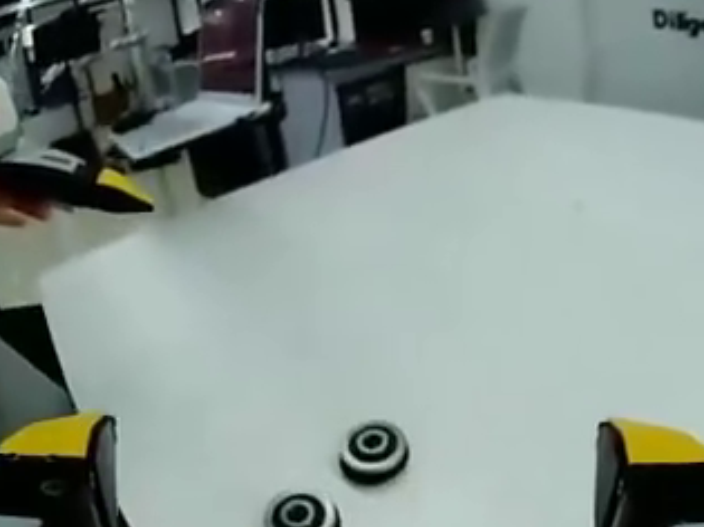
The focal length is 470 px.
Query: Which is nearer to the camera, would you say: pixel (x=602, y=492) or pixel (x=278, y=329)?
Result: Pixel (x=602, y=492) is in front.
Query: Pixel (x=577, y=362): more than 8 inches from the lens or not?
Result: Yep.
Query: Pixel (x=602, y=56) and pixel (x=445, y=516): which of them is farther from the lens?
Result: Pixel (x=602, y=56), I'd say.
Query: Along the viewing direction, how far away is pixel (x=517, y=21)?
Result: It's roughly 84.3 inches from the lens.
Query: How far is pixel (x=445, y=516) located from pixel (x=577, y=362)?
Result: Best guess: 6.6 inches.
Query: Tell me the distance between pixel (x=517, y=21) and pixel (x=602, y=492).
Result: Roughly 101.2 inches in a straight line.
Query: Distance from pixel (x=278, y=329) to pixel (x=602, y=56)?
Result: approx 47.2 inches
